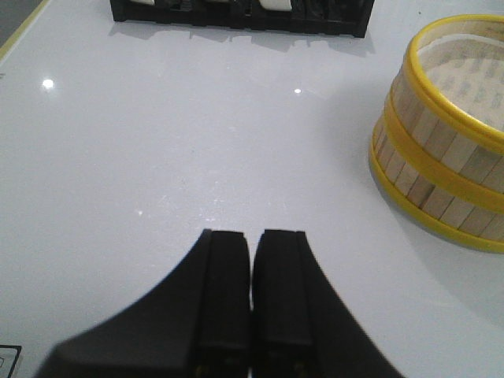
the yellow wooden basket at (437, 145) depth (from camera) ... 13 inches
